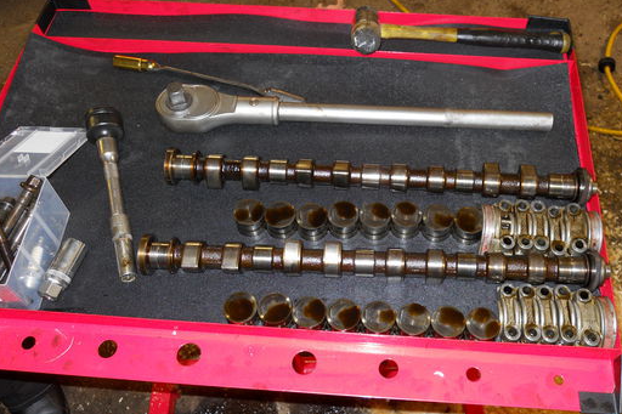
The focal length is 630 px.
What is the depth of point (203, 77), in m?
0.701
